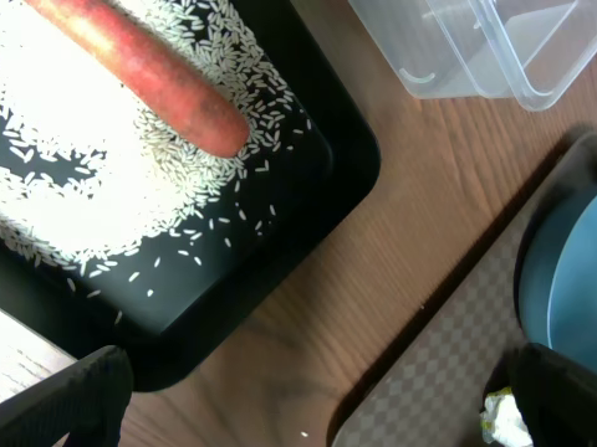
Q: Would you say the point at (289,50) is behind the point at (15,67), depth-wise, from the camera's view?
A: yes
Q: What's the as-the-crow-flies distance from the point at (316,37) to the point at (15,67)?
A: 15.6 cm
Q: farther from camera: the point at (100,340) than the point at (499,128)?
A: no
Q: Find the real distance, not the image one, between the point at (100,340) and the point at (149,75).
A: 13.6 cm
